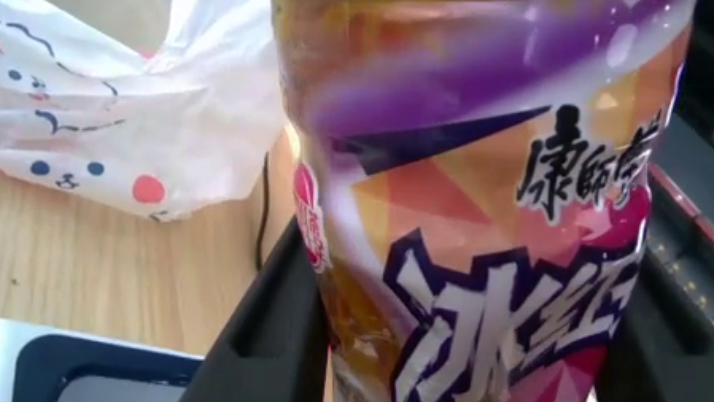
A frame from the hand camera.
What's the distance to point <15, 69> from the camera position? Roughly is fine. 0.23 m.
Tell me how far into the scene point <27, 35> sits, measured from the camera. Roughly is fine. 0.22 m.
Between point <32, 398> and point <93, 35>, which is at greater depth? Point <93, 35>.
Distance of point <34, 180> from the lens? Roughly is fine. 0.25 m.
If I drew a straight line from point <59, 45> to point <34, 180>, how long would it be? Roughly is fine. 0.07 m.
